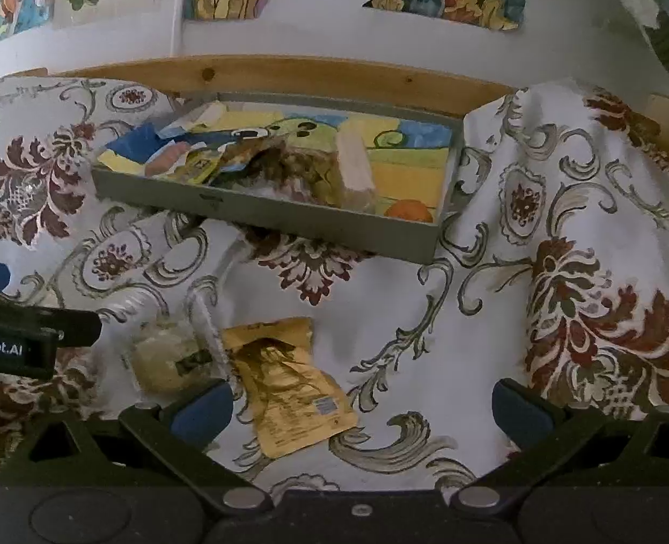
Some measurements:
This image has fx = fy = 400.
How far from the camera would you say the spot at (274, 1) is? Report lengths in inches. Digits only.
20
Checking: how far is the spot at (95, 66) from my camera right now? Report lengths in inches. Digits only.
20
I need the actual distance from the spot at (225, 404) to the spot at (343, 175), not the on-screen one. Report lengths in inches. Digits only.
9
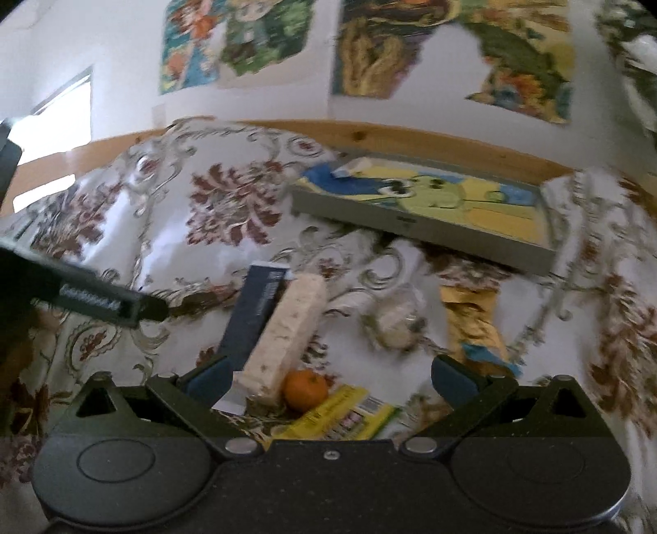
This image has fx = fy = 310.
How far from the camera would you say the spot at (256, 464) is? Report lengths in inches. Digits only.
2
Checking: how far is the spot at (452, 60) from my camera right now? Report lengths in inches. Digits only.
19
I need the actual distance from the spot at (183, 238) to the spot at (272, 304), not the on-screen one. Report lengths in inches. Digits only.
7
